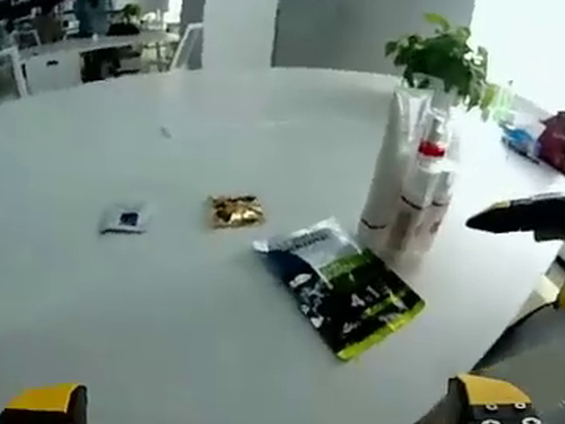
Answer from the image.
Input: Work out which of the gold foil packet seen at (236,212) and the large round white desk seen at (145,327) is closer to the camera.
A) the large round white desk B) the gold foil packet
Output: A)
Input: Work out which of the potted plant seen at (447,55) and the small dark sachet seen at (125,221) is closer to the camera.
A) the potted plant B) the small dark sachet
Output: B)
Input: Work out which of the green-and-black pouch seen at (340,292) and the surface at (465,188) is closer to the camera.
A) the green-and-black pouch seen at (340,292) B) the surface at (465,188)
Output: A)
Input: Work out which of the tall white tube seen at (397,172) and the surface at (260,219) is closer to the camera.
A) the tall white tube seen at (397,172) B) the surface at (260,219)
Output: A)
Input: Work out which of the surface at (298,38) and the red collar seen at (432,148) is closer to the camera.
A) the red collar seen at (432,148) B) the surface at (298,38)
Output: A)
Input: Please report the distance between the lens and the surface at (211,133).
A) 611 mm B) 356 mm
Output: A)
